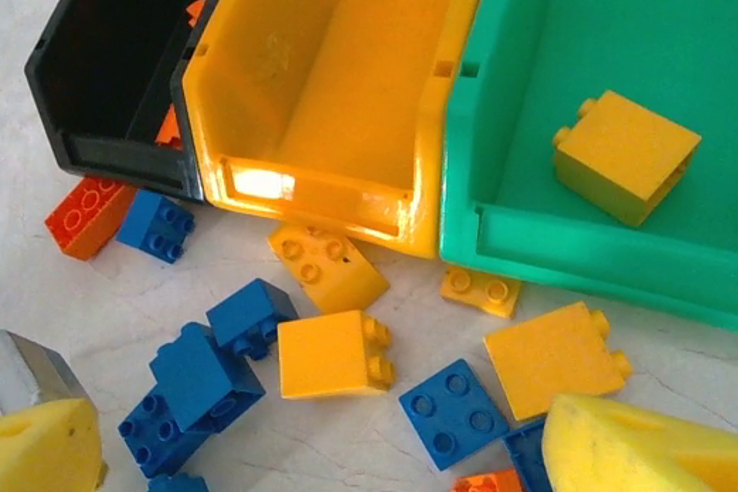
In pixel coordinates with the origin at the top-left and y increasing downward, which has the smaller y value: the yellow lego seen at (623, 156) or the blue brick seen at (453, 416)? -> the yellow lego
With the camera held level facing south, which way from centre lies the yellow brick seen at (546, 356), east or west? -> west
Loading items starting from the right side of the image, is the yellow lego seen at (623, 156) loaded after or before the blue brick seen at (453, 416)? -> before
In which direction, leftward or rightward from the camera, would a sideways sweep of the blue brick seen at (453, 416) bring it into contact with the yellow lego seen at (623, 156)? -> rightward
